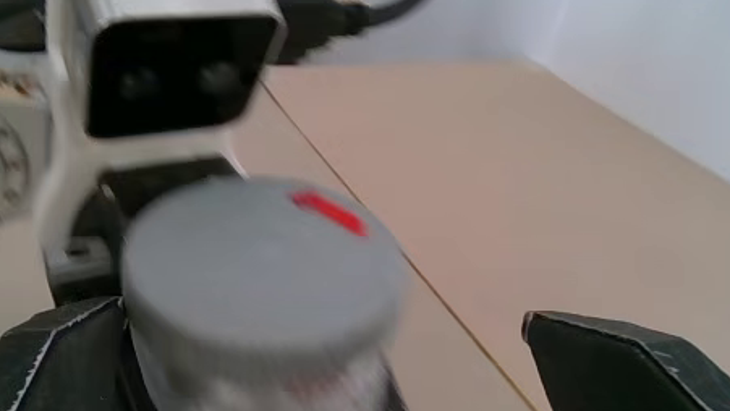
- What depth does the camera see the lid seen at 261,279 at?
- Roughly 10.1 centimetres.
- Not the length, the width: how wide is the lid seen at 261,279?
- Roughly 4.6 centimetres.
